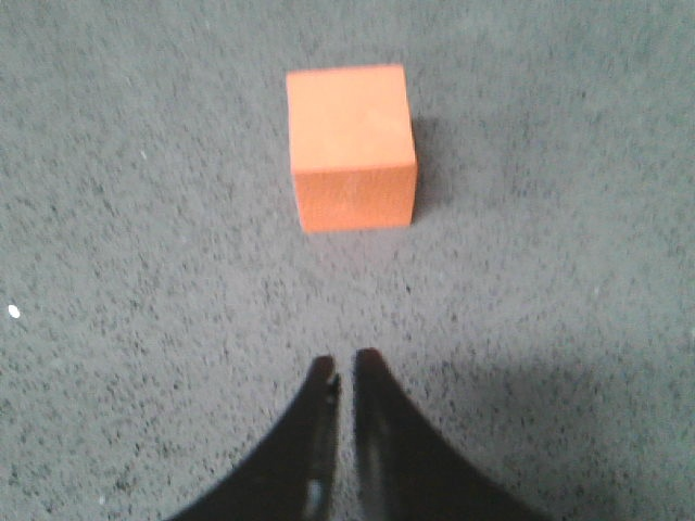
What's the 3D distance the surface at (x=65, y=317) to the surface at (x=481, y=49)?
11.7 inches
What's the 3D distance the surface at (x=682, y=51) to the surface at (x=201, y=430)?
14.5 inches
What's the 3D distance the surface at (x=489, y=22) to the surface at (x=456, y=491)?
14.3 inches
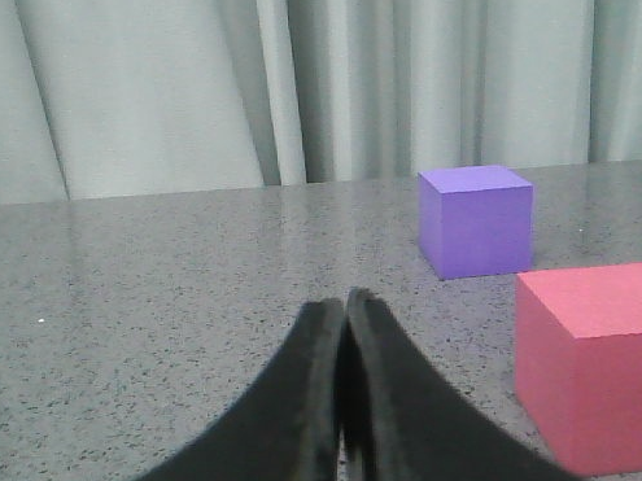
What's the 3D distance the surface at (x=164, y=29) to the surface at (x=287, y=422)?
23.4 inches
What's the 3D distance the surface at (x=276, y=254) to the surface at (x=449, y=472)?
16.4 inches
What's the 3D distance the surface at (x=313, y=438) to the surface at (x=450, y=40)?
23.9 inches
